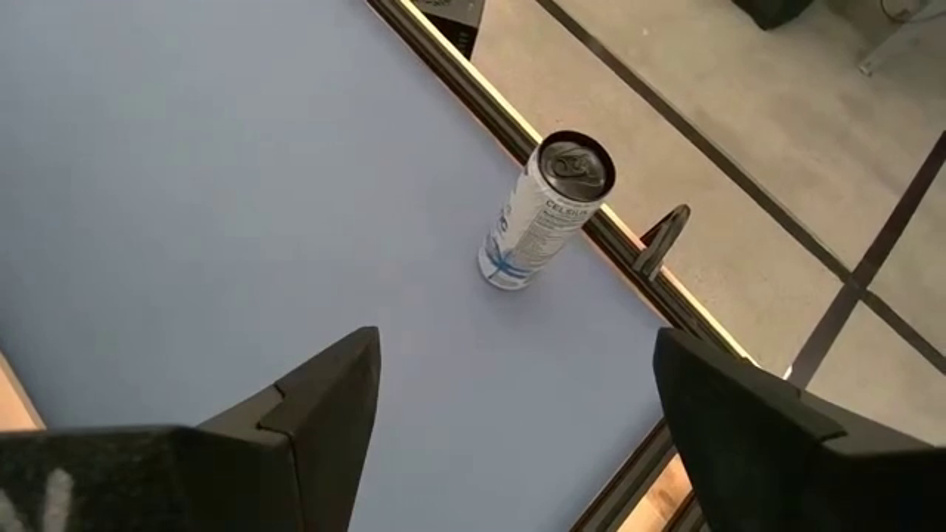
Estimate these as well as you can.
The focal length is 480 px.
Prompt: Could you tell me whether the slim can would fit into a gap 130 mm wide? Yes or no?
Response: Yes

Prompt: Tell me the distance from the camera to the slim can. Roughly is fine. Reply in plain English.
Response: Close to 318 mm.

